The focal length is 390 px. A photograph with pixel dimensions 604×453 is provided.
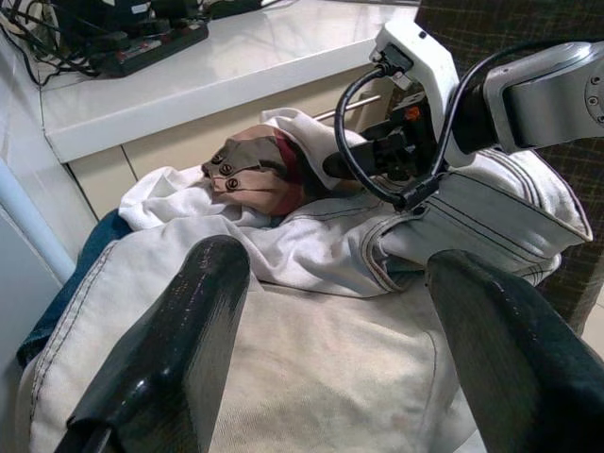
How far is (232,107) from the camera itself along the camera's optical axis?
515mm

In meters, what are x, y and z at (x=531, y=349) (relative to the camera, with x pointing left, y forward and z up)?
(-0.036, 0.061, -0.019)

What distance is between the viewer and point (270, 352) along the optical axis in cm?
20.9

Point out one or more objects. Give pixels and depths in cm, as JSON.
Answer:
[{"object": "off-white twill", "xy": [282, 369], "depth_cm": 20.2}]

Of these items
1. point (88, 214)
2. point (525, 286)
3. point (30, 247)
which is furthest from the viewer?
point (88, 214)

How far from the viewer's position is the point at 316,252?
287 millimetres

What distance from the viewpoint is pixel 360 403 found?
0.669 ft

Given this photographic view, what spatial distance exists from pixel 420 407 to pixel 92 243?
0.241 meters

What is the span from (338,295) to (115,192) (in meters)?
0.344

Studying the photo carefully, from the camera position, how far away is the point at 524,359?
0.061m

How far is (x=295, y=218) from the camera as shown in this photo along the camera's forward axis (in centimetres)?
31.7

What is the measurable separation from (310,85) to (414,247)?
0.399 metres

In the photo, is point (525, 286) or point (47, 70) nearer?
point (525, 286)

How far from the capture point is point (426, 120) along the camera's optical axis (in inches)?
10.63

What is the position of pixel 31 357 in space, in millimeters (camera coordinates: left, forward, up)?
(153, 213, -72)

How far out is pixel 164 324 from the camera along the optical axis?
0.063m

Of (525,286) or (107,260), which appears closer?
(525,286)

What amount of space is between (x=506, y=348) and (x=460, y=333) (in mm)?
20
